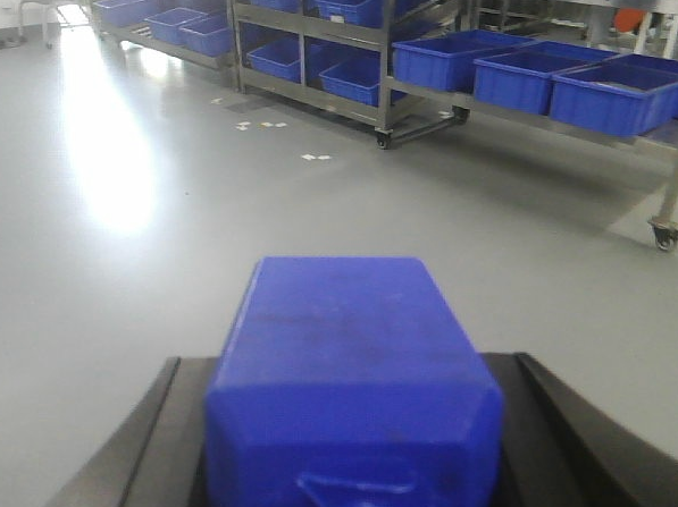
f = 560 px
Q: Checking: how far is the spot at pixel 425,56 from the spot at pixel 536,216?
[A] 5 ft
[B] 3 ft
A: B
Q: Estimate, in the real 3D scene, the distance from the spot at pixel 373,94 to the spot at pixel 504,391.
[A] 5 ft
[B] 10 ft
A: B
Q: I'm trying to figure out if the spot at pixel 677,389 or the spot at pixel 504,391 is closer to the camera. Which?
[A] the spot at pixel 677,389
[B] the spot at pixel 504,391
A: B
